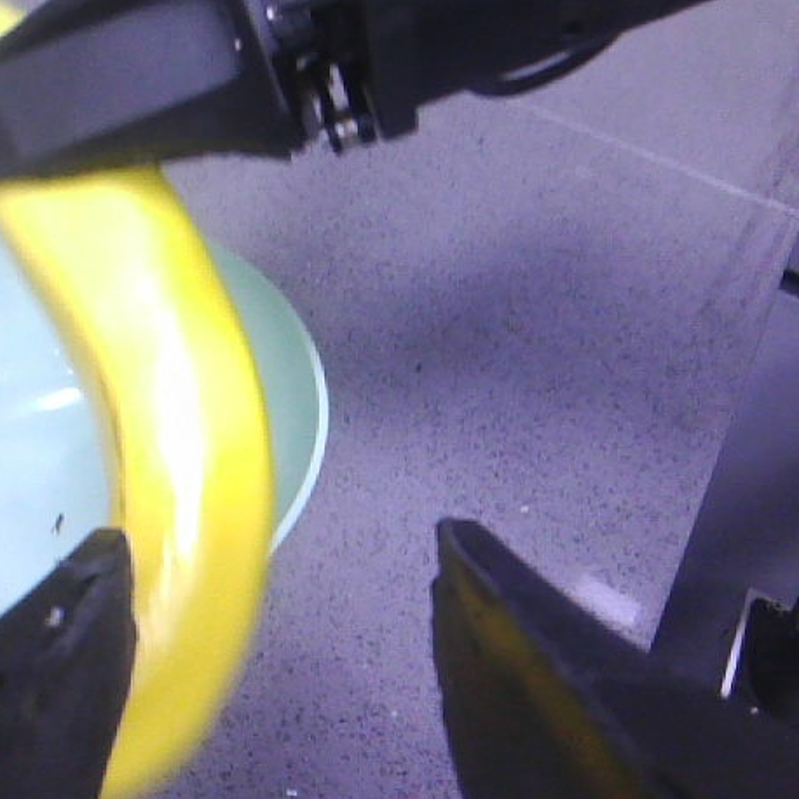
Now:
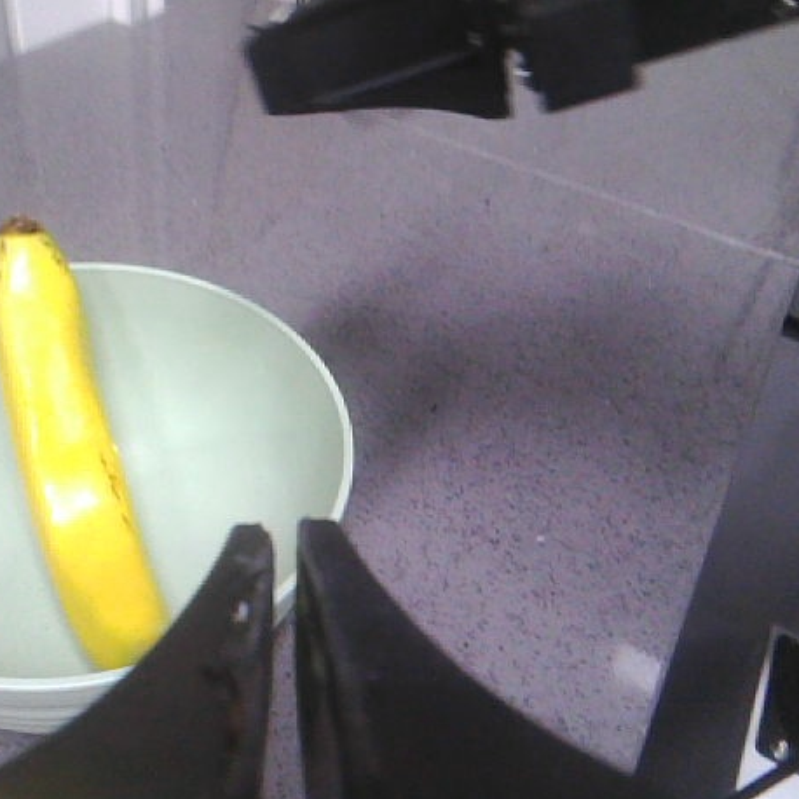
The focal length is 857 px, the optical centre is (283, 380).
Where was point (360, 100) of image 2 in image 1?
moved
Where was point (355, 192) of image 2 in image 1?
hidden
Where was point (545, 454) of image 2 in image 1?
[532, 418]
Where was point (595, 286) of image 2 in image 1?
[590, 237]
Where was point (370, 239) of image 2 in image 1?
[356, 180]
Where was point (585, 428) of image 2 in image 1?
[574, 390]
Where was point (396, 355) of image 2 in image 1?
[381, 308]
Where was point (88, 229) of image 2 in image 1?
hidden
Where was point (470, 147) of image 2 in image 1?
hidden
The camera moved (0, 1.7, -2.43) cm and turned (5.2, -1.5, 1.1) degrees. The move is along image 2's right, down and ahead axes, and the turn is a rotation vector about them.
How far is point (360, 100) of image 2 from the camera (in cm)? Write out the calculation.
In image 1: it moved, so can't triangulate
Depth ≈ 21.3 cm
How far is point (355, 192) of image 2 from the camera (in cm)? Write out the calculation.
In image 1: hidden, so can't triangulate
Depth ≈ 62.5 cm
